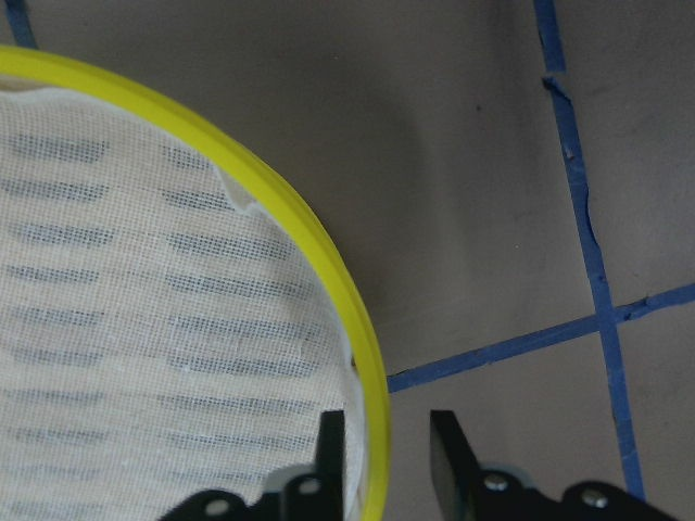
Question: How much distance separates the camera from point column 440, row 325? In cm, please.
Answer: 26.7

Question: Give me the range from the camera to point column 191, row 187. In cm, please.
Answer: 16.1

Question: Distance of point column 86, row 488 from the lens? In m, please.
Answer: 0.176

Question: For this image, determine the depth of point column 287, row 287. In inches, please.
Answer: 6.6

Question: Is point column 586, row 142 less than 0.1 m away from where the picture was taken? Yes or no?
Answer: no

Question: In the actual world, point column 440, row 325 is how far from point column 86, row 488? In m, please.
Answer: 0.173

